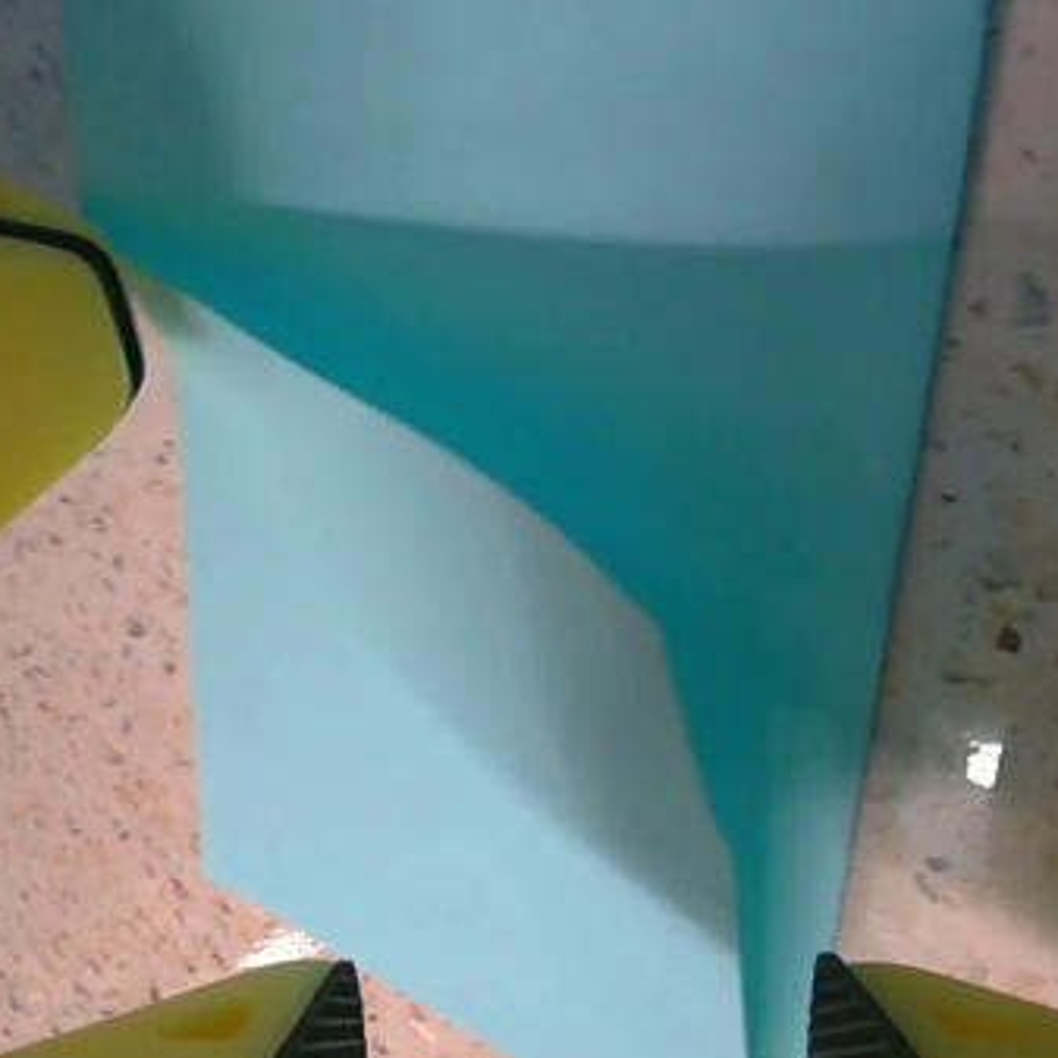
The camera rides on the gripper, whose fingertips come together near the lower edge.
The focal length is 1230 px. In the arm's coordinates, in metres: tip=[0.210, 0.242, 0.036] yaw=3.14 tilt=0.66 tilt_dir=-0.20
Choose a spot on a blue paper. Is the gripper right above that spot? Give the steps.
Blue paper: at (535, 130)
Where the gripper would land: (780, 849)
Offset right in the picture ~ -0.026 m
Offset up in the picture ~ 0.064 m
Picture right, in the arm's axes = (cos(yaw), sin(yaw)) = (cos(3.14), sin(3.14)) = (-1.000, 0.002)
Picture up, in the arm's axes = (-sin(yaw), cos(yaw)) = (-0.002, -1.000)
Move = offset right * picture right + offset up * picture up = -0.026 * (-1.000, 0.002) + 0.064 * (-0.002, -1.000) = (0.026, -0.064) m
Goal = tip + move = (0.210, 0.242) + (0.026, -0.064) = (0.236, 0.178) m
Length of the move = sqrt(0.026**2 + (-0.064)**2) = 0.069 m
Lined up (within 0.02 m)? 0.069 >= 0.02, so no
